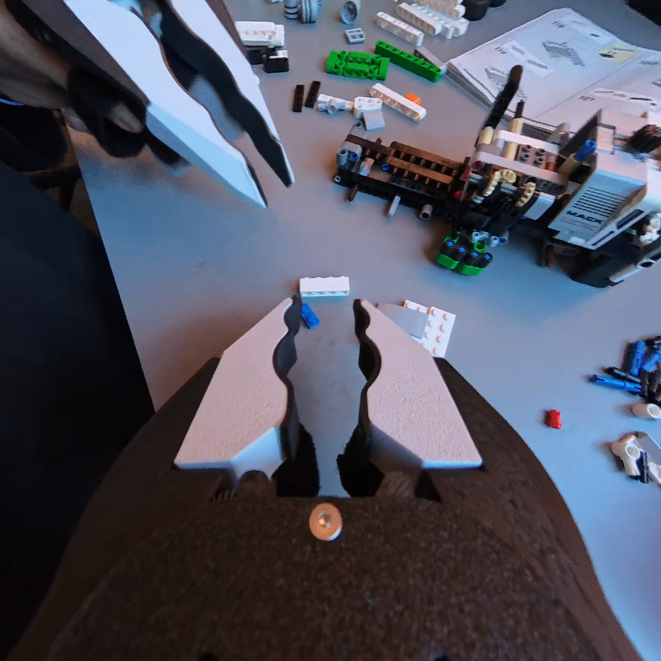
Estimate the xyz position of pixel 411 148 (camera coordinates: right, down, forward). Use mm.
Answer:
(59, -132, 202)

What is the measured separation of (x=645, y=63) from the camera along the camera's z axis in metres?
0.255

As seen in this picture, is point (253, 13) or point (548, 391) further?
point (253, 13)

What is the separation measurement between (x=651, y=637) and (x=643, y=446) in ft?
0.282

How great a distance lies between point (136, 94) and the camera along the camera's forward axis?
0.397ft

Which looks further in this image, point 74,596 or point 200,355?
point 200,355

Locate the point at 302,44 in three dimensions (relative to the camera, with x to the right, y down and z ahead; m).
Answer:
(-0.028, -0.285, 0.276)

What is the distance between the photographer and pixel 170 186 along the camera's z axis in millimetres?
216

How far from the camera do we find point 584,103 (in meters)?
0.235

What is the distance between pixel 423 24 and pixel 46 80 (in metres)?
0.331

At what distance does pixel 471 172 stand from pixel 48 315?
0.261 meters

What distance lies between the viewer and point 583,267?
0.609ft

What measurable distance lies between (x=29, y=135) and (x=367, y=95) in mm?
268

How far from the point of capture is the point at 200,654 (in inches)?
1.44

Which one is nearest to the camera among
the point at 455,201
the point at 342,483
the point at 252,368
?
the point at 252,368

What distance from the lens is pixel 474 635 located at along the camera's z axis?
3.8 cm

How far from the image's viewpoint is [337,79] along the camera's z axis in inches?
10.25

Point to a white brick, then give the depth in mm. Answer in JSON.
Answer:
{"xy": [324, 286], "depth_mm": 181}

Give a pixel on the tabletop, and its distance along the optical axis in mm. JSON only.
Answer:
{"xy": [200, 257], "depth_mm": 195}
